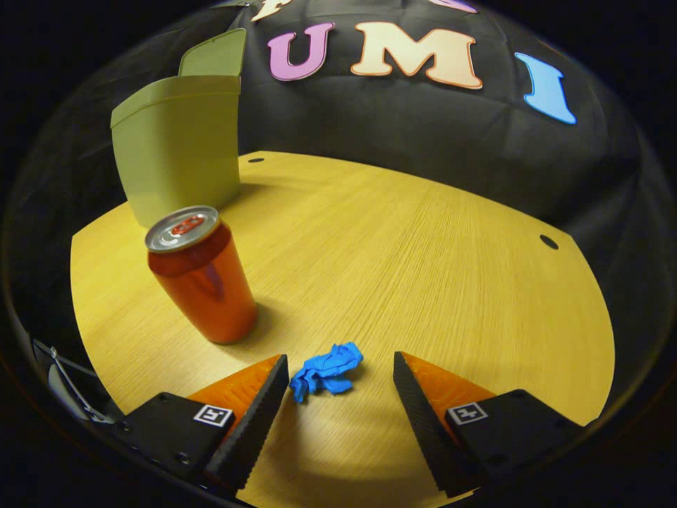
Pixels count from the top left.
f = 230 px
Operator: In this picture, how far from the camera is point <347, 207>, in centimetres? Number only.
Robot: 38.6
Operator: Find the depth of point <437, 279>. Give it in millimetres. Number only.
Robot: 250
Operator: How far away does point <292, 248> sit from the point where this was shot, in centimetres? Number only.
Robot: 28.5
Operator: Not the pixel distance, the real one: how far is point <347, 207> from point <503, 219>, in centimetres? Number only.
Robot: 37.4
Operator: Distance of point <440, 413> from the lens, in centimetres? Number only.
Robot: 7.1
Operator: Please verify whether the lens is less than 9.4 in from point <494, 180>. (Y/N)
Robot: N
